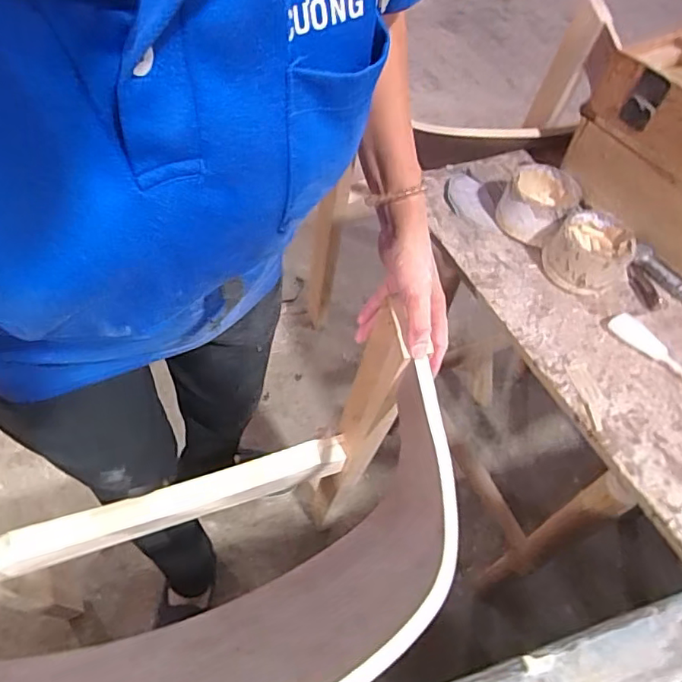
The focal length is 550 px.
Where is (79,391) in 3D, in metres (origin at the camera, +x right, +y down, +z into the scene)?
(-0.242, 0.046, 0.505)

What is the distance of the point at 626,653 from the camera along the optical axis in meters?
0.395

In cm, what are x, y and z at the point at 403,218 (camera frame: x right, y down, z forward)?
(5.3, -10.4, 46.3)

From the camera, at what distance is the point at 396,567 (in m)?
0.451

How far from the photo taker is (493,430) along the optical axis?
1.232 m

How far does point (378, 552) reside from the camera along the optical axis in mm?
481

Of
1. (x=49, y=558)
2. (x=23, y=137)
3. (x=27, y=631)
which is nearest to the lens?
(x=23, y=137)

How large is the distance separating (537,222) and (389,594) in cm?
42.9

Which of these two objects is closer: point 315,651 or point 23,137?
point 23,137

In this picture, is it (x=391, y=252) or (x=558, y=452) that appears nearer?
(x=391, y=252)

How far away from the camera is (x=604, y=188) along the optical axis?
26.82 inches

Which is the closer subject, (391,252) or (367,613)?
(367,613)

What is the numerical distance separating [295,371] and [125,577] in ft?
1.772

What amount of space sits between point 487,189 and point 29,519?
102.8cm

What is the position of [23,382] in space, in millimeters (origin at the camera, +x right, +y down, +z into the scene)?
(-249, 32, 428)

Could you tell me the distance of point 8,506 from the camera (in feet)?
3.508

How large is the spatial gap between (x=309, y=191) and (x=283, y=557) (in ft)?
2.996

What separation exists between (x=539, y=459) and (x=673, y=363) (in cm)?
70.1

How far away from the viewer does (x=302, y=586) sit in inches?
19.29

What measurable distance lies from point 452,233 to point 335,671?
0.468 meters

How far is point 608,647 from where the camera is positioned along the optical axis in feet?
1.296

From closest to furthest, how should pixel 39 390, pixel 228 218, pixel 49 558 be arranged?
pixel 228 218 < pixel 39 390 < pixel 49 558

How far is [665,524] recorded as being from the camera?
1.559ft
